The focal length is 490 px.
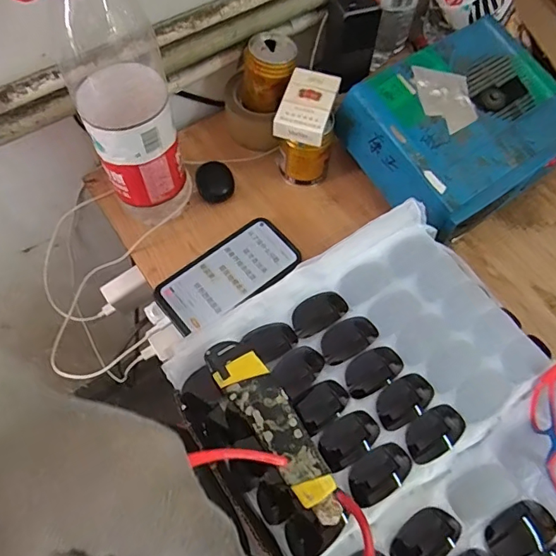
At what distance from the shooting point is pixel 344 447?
16.50 inches

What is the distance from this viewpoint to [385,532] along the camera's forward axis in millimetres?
375

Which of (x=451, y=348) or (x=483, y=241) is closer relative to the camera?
(x=451, y=348)

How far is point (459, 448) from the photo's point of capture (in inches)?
15.71

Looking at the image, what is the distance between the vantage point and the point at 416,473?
0.386 m

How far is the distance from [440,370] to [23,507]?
351 millimetres

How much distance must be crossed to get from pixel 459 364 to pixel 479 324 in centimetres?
4.6

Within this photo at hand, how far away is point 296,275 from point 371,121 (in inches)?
8.34

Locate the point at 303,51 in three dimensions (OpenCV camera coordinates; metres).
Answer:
(0.036, -0.322, 0.692)

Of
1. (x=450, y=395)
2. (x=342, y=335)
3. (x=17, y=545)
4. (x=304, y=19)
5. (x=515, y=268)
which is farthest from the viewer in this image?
(x=304, y=19)

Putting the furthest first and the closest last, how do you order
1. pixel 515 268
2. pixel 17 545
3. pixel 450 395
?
pixel 515 268 → pixel 450 395 → pixel 17 545

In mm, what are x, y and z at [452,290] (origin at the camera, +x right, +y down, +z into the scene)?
(167, 12, 467)

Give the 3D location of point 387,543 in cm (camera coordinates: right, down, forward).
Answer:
(8.3, 20.1, 37.0)

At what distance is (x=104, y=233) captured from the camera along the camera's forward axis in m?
0.761

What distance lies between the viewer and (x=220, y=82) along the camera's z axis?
0.658m

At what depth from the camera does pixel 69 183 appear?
2.166ft

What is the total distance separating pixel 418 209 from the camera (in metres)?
0.489

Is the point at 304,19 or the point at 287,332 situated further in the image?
the point at 304,19

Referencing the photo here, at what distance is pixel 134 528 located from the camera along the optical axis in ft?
0.522

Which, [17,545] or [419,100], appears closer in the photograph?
[17,545]

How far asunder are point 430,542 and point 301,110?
438mm

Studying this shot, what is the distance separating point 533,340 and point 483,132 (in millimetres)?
243

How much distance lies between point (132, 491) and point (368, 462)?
0.296 metres
